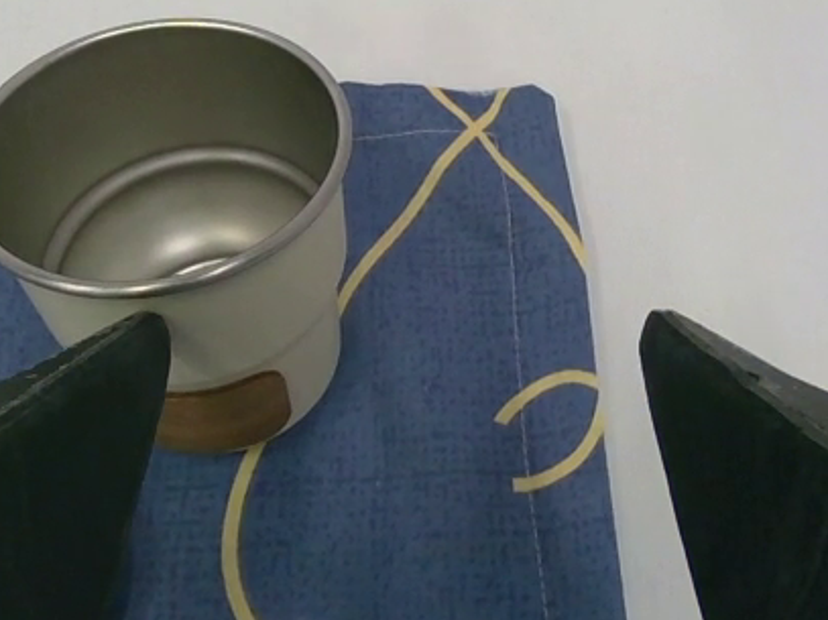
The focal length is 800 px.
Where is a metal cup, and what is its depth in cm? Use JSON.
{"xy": [155, 167], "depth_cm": 19.0}
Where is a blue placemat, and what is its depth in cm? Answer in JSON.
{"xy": [409, 551], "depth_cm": 19.9}
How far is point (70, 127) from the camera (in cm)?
17.5
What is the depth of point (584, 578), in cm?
19.7
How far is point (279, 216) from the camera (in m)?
0.195
